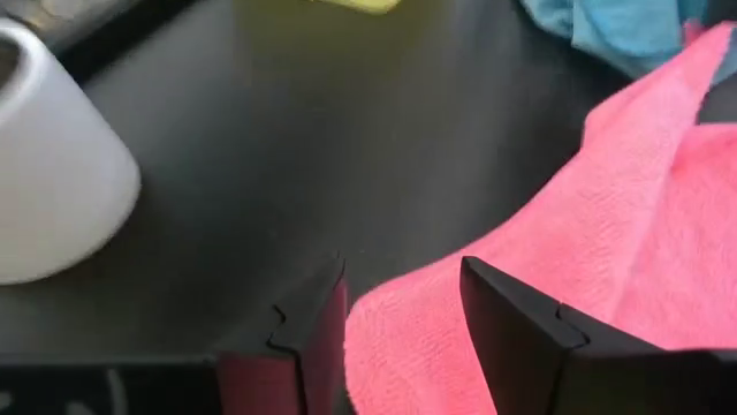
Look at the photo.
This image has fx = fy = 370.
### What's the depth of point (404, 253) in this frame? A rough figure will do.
It's roughly 179mm from the lens.

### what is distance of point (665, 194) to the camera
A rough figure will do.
About 192mm.

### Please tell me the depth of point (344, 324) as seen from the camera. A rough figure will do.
Roughly 99mm from the viewpoint.

